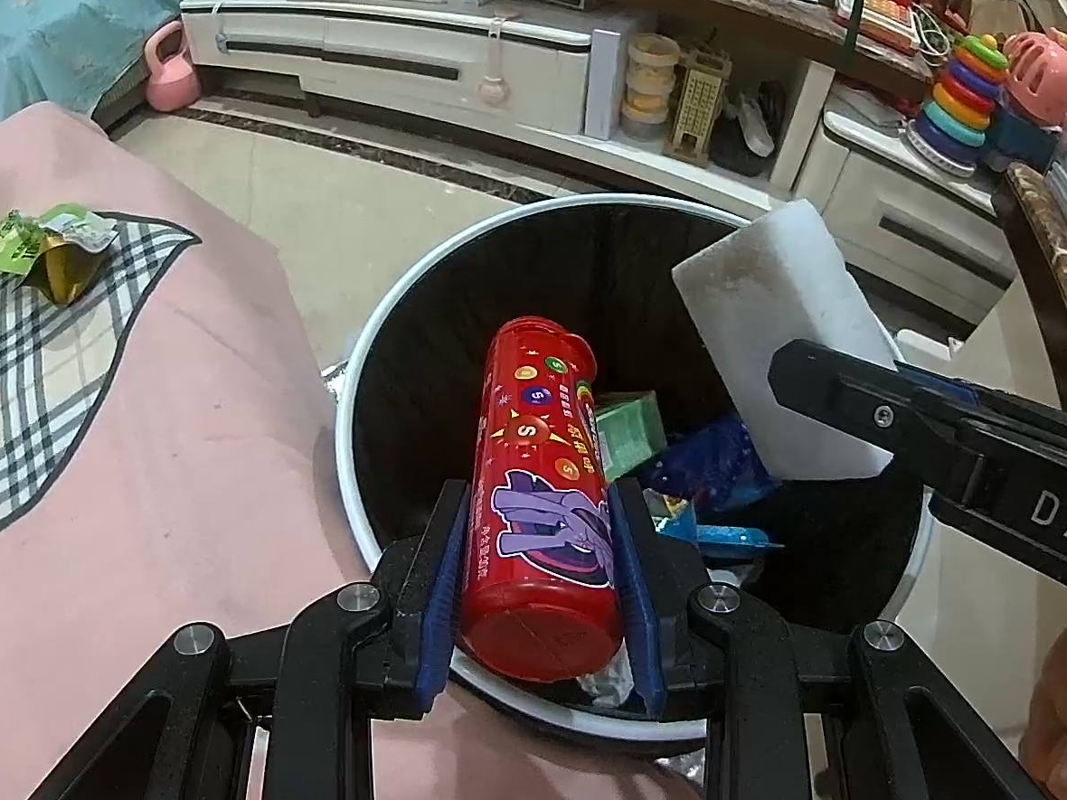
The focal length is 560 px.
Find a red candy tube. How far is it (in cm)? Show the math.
Location: (540, 483)
Edges: (471, 504), (607, 493)
Size in pixels = √((607 - 471)² + (504 - 493)²) = 136 px
Actual size ≈ 2.6 cm
Distance from the camera = focal length × actual size / size in pixels = 560 × 2.6 / 136 = 10.7 cm
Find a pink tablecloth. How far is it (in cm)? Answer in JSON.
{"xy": [109, 465], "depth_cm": 16.7}
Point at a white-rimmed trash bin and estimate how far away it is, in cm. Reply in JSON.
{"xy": [359, 392], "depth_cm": 17.0}
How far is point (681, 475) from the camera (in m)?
0.260
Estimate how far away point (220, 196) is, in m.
1.031
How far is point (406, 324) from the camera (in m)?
0.196
